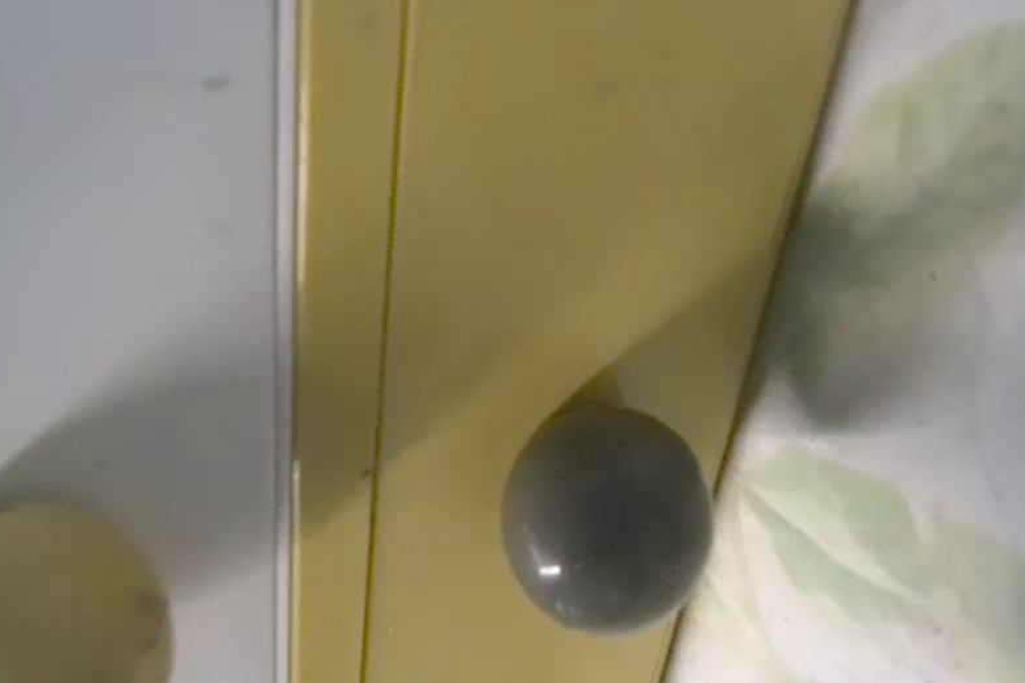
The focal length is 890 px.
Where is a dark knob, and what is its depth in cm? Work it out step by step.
Location: (606, 540)
Opposite edges: (507, 476), (704, 564)
Size in the image = √((704 − 507)² + (564 − 476)²) = 216 px
Actual size ≈ 2.8 cm
Depth = focal length × actual size ÷ size in the image = 890 × 2.8 ÷ 216 = 11.5 cm
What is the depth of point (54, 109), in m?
0.079
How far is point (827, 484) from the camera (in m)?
0.133
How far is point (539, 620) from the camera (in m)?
0.145
